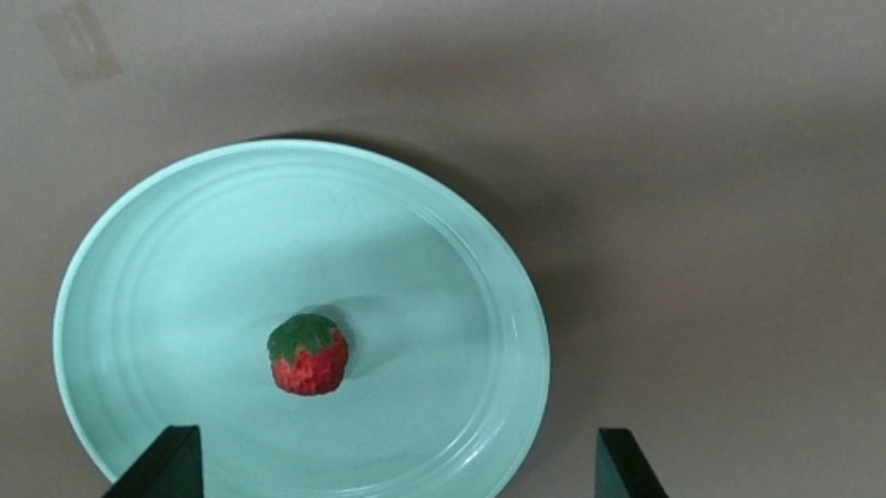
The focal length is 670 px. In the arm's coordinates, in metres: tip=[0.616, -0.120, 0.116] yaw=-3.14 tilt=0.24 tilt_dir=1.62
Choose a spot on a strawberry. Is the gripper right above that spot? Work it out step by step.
Strawberry: at (309, 350)
Where the gripper would land: (413, 248)
Error right in the image ≈ -0.041 m
Error up in the image ≈ -0.030 m
Image right, in the arm's axes = (cos(yaw), sin(yaw)) = (cos(-3.14), sin(-3.14)) = (-1.000, -0.002)
Image up, in the arm's axes = (-sin(yaw), cos(yaw)) = (0.002, -1.000)
Move = error right × image right + error up × image up = -0.041 × (-1.000, -0.002) + (-0.030) × (0.002, -1.000) = (0.041, 0.030) m
Target = tip + move = (0.616, -0.120) + (0.041, 0.030) = (0.657, -0.090) m
Distance to move = √(0.041² + 0.030²) = 0.051 m
Lined up (within 0.02 m)? 0.051 ≥ 0.02, so no
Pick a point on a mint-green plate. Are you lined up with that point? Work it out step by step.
Mint-green plate: at (243, 235)
Where the gripper would land: (413, 248)
Error right in the image ≈ -0.069 m
Error up in the image ≈ 0.007 m
Image right, in the arm's axes = (cos(yaw), sin(yaw)) = (cos(-3.14), sin(-3.14)) = (-1.000, -0.002)
Image up, in the arm's axes = (-sin(yaw), cos(yaw)) = (0.002, -1.000)
Move = error right × image right + error up × image up = -0.069 × (-1.000, -0.002) + 0.007 × (0.002, -1.000) = (0.069, -0.007) m
Target = tip + move = (0.616, -0.120) + (0.069, -0.007) = (0.685, -0.127) m
Distance to move = √(0.069² + (-0.007)²) = 0.069 m
Lined up (within 0.02 m)? 0.069 ≥ 0.02, so no
